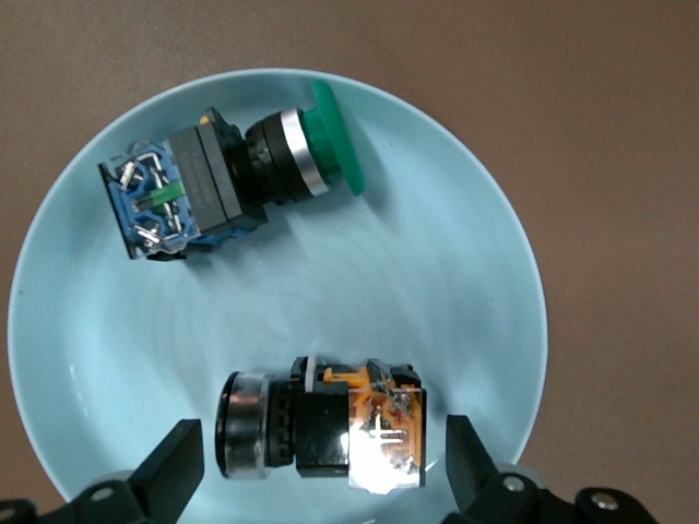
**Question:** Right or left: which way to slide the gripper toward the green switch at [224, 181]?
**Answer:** left

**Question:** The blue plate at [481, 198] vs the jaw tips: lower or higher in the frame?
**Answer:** In the frame, the blue plate at [481, 198] appears higher than the jaw tips.

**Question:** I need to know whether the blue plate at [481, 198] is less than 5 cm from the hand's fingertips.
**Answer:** no

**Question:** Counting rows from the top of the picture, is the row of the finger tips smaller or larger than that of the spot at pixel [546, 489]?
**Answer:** The row number is smaller for the finger tips.

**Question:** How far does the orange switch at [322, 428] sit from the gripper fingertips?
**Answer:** The fingertips are 1.2 in from the orange switch at [322, 428].

